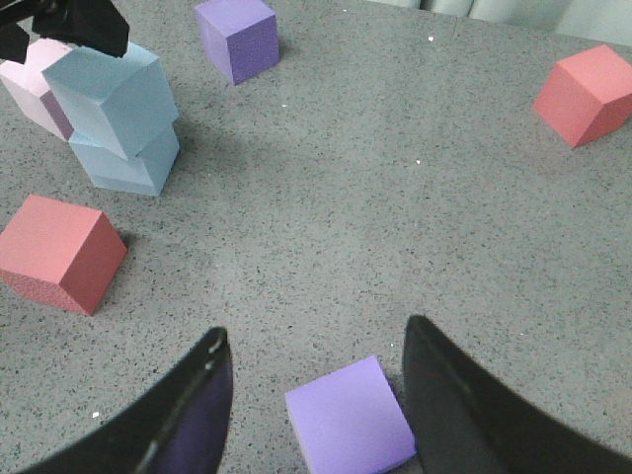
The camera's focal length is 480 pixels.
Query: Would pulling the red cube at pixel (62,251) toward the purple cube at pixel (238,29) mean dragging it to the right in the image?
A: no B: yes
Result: B
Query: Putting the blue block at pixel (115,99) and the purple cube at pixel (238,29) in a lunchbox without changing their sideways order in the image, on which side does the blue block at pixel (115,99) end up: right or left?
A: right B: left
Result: B
